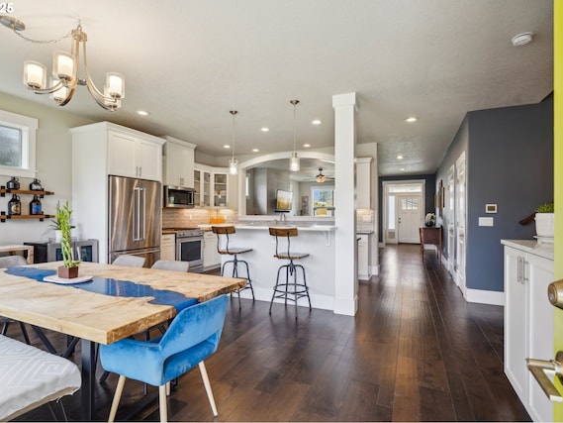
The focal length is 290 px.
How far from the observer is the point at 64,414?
1627 mm

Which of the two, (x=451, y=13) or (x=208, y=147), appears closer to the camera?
(x=451, y=13)

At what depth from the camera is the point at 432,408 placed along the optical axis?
5.87ft

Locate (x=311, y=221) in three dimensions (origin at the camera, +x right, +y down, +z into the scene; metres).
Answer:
(0.63, 0.21, 6.15)

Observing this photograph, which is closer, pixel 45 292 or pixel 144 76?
pixel 45 292

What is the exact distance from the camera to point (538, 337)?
4.96 ft

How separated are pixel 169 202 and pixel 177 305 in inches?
175

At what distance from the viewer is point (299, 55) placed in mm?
2705

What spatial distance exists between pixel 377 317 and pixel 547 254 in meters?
2.34

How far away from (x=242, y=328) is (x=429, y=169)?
28.9 feet

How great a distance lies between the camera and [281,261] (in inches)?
161

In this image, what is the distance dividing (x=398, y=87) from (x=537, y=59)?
123cm

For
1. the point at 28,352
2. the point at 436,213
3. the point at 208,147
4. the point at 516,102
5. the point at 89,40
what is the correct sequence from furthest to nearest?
the point at 436,213 > the point at 208,147 > the point at 516,102 > the point at 89,40 > the point at 28,352

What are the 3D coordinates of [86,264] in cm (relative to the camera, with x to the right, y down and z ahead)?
(-171, 47, 260)

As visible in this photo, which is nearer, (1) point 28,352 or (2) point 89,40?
(1) point 28,352

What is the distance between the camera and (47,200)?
4.14 metres

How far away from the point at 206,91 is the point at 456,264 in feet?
16.6

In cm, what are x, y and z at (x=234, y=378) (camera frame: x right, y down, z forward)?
(-34, 121, 213)

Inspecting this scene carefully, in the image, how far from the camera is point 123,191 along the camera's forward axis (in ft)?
14.3

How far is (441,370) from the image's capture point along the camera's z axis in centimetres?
224

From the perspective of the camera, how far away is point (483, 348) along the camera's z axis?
103 inches

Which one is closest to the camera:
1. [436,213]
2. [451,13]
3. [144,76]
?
[451,13]

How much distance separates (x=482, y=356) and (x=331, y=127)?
370cm
